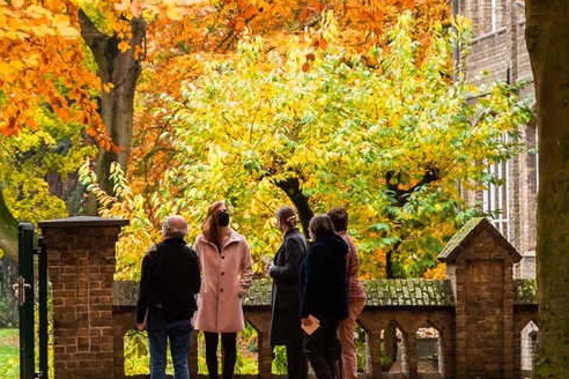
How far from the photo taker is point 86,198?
99.0 ft

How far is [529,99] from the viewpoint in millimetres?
24773

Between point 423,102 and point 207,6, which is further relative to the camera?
point 423,102

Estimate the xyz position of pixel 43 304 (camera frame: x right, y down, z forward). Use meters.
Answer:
(-2.50, 1.19, 14.45)

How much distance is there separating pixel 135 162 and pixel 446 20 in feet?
39.7

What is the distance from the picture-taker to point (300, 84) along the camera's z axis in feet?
68.9

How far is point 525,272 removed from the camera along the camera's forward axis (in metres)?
27.9

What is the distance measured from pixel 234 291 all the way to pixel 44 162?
871 inches

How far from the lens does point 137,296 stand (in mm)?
13810

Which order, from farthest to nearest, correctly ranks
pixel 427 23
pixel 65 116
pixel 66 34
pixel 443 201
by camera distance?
pixel 427 23
pixel 443 201
pixel 65 116
pixel 66 34

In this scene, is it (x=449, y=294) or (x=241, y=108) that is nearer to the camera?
(x=449, y=294)

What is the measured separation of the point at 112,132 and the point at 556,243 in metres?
17.9

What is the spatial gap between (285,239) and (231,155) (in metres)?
7.77

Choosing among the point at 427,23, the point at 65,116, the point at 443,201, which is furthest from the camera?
the point at 427,23

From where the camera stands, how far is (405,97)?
21.3m

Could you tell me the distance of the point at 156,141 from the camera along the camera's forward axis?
32.7m

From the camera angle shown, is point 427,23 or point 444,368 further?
point 427,23

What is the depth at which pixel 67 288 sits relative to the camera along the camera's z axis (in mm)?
13574

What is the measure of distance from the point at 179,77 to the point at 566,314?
2279cm

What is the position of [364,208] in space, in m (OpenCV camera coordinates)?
(1.19, 0.28, 20.67)

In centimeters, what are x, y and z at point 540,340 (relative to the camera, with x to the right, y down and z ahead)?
(164, 97, 895)

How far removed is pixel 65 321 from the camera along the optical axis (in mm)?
13604

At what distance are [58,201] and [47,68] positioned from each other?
21.4 metres
